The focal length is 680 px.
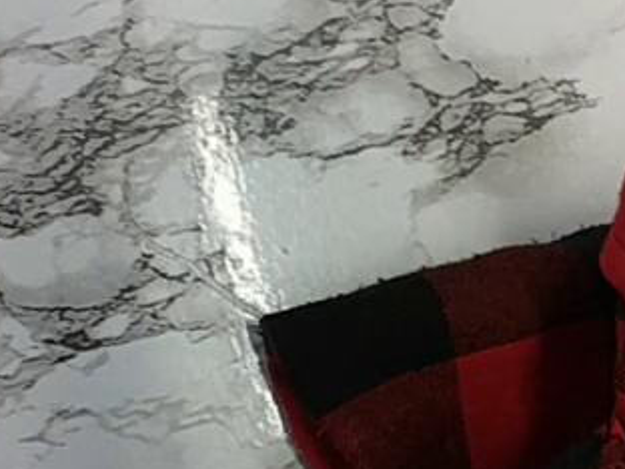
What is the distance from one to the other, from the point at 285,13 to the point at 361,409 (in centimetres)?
11.0

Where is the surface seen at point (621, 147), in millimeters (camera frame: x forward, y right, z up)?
(201, 99, 29)

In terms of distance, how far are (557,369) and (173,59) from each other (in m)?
0.128

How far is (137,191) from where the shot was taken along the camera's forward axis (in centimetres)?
17.1

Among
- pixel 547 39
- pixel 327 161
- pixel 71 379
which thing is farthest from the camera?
pixel 547 39

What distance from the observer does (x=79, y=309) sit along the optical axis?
16.3cm

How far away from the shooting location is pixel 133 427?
0.528 ft

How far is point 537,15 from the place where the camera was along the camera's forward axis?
202mm

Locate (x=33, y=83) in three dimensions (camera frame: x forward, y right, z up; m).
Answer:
(0.170, -0.076, 0.040)

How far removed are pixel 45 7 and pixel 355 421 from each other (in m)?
0.137

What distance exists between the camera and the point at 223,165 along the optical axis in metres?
0.176

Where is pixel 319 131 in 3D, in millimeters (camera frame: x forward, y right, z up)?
(182, 2, 28)

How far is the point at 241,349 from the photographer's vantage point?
16.9 centimetres

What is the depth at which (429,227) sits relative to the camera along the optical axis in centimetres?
18.4

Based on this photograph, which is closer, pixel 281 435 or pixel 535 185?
pixel 281 435

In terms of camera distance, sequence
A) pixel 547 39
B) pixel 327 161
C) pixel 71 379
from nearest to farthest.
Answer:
1. pixel 71 379
2. pixel 327 161
3. pixel 547 39

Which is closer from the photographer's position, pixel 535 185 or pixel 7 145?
pixel 7 145

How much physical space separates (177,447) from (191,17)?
114 millimetres

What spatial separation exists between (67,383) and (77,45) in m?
0.088

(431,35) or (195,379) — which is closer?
(195,379)

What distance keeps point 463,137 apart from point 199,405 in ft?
0.341

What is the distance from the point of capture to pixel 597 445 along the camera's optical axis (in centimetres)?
11.8

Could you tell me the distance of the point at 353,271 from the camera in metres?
0.178
